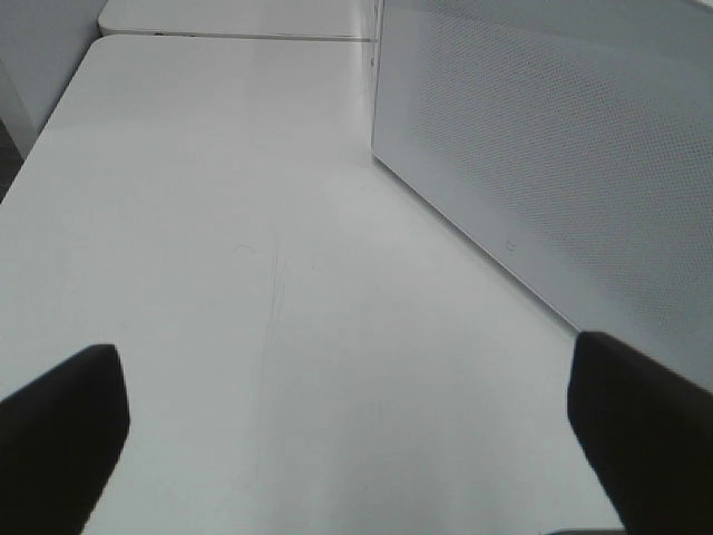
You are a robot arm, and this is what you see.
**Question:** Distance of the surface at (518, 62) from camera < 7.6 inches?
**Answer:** Nope

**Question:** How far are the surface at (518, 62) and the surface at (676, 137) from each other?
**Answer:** The surface at (518, 62) and the surface at (676, 137) sit about 4.2 inches from each other.

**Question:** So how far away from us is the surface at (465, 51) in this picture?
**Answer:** As far as I can tell, the surface at (465, 51) is 15.2 inches from the camera.

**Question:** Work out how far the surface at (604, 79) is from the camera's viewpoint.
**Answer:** Seen from the camera, the surface at (604, 79) lies at a depth of 12.1 inches.

